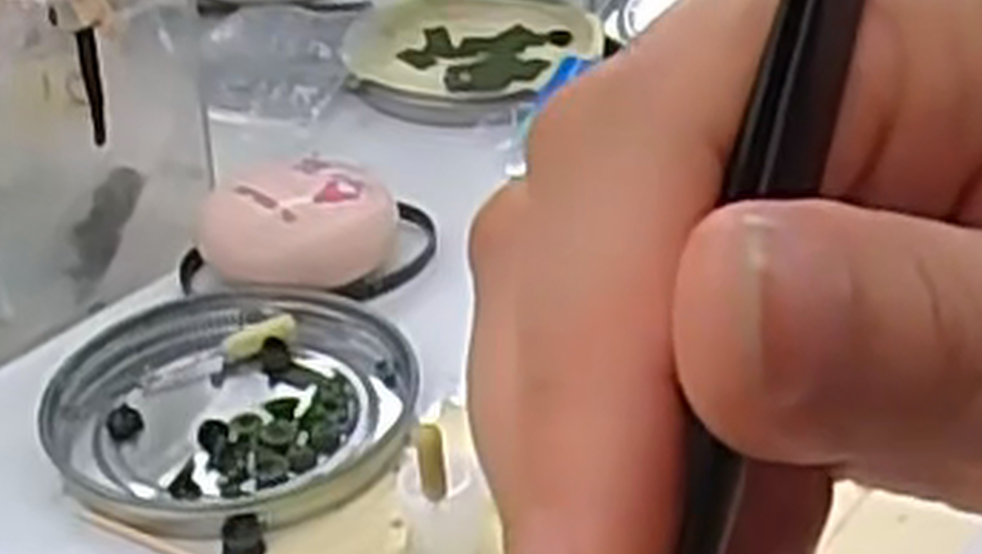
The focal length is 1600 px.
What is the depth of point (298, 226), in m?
0.38
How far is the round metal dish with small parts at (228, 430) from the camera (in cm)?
35.0
